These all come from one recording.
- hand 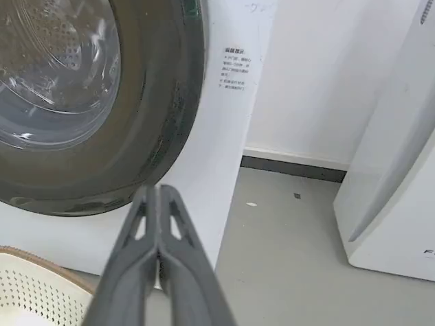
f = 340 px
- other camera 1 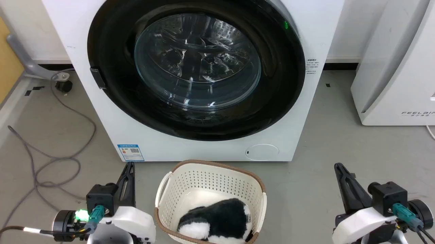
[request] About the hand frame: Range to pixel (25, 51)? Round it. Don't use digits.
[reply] Forty-four centimetres
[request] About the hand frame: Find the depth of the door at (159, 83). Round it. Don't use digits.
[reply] Thirty-six centimetres
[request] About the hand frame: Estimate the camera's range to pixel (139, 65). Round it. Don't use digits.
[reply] Thirty-six centimetres
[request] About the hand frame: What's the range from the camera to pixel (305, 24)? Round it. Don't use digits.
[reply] Eighty-six centimetres
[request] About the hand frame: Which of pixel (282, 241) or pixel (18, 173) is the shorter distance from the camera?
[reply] Pixel (18, 173)
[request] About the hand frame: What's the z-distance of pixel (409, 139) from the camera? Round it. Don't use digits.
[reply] Sixty-six centimetres
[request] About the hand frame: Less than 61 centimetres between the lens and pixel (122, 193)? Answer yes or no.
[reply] Yes
